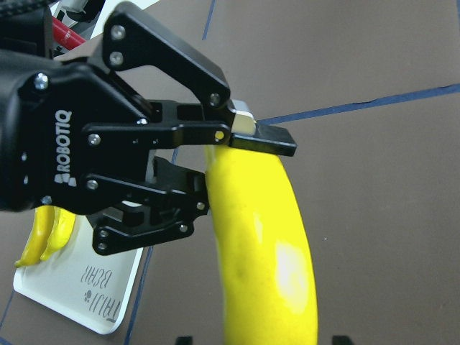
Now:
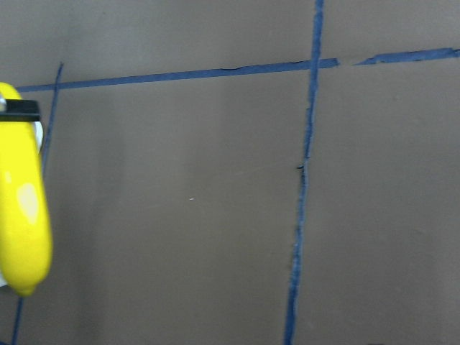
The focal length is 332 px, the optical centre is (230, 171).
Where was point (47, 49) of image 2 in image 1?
hidden
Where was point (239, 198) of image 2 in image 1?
[388, 237]
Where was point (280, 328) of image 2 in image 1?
out of view
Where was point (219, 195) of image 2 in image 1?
[360, 234]
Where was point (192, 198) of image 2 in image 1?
[325, 238]
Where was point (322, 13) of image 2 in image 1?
out of view
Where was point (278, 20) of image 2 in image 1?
[417, 50]
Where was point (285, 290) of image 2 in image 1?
out of view
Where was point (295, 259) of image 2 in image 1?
out of view
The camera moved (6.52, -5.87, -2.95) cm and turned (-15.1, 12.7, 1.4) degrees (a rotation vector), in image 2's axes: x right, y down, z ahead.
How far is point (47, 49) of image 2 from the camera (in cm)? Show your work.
In image 1: hidden, so can't triangulate
Depth ≈ 54.8 cm
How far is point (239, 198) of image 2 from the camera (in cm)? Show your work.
In image 1: (388, 237)
Lens distortion: small
With the camera's turn undone = (388, 237) rotated by (15.1, -12.7, -1.4) degrees = (304, 144)
Parallax in x = 304 − 239 = 65 px
Pixels from centre = 304 − 230 = 74 px
Depth = (focal length × move right − pixels from centre × move ahead) ÷ parallax = (332 × 6.52 − 74 × (-2.95)) ÷ 65 = (2164.64 − (-218.3)) ÷ 65 = 2382.94 ÷ 65 = 36.7 cm
